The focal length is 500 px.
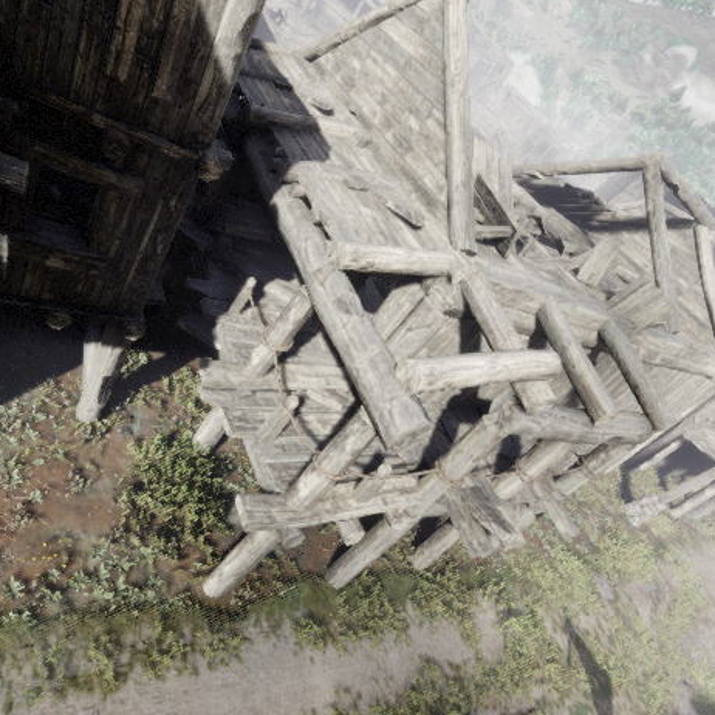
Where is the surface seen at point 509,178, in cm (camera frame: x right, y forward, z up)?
(352, 1184, 418)

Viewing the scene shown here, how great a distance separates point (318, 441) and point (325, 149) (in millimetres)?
5521

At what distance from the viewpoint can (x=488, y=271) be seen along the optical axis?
28.2 feet

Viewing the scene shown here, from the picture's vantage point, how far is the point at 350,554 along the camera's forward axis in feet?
29.4

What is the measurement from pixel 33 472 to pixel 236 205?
752cm

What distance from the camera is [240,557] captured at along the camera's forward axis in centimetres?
738

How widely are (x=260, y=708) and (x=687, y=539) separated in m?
20.1

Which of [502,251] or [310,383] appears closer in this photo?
[310,383]

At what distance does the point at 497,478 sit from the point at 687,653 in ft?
34.5

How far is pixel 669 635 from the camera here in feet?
49.2

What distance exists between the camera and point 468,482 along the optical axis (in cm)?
939

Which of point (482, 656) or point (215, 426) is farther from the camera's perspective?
point (482, 656)

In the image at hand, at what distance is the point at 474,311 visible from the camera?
26.2 ft

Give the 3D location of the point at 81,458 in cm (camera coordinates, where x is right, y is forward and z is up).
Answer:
(-471, 812, -172)

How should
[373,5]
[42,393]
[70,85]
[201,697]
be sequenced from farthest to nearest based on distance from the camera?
[373,5], [42,393], [201,697], [70,85]

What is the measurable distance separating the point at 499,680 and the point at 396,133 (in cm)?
1104

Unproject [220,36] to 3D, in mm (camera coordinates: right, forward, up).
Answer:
(-1378, 4852, 3211)

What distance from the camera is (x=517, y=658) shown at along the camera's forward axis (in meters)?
10.8

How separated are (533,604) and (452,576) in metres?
2.53

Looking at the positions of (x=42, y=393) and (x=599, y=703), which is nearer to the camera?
(x=42, y=393)

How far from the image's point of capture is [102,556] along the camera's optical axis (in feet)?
24.2

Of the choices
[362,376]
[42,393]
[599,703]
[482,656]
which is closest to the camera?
[362,376]

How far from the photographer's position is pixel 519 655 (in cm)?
1084
